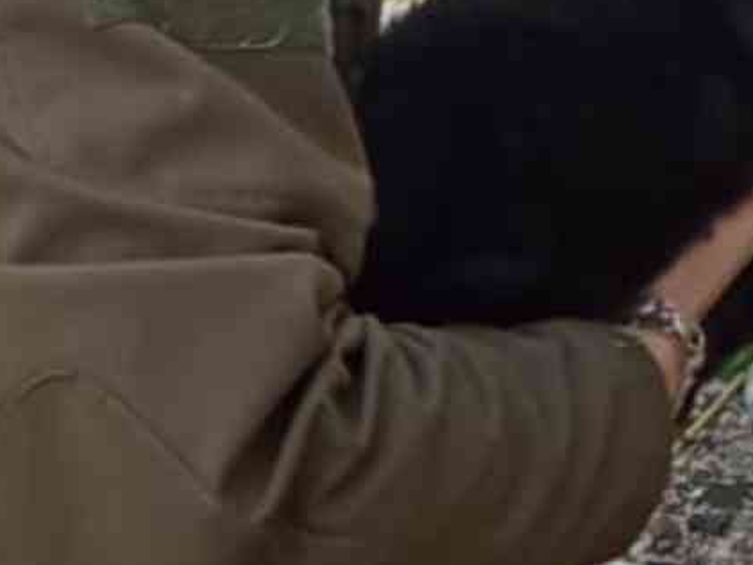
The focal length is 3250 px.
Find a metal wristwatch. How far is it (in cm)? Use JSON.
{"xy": [687, 344], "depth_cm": 125.3}
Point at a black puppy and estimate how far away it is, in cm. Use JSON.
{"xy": [617, 113], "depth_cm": 132.4}
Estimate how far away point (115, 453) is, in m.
1.057
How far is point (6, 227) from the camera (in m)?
1.050
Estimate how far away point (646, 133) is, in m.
1.315
